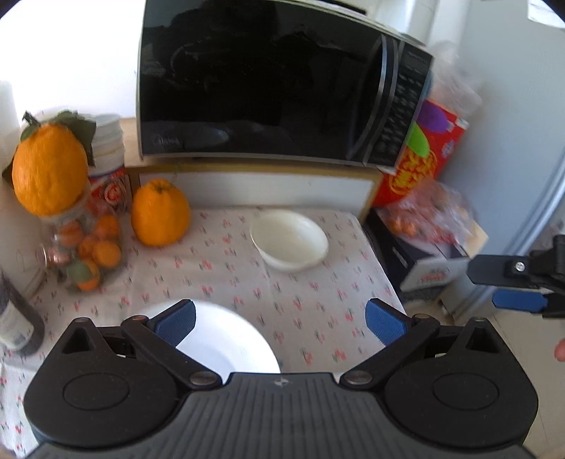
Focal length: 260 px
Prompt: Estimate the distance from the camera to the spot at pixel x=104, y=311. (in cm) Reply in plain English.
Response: Close to 26.7 cm.

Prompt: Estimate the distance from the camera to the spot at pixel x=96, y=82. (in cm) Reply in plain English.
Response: Close to 41.2 cm.

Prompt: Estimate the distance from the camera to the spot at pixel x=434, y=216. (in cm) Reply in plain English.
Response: Close to 55.1 cm.

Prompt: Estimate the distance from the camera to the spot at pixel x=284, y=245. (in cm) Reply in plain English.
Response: Close to 42.0 cm.

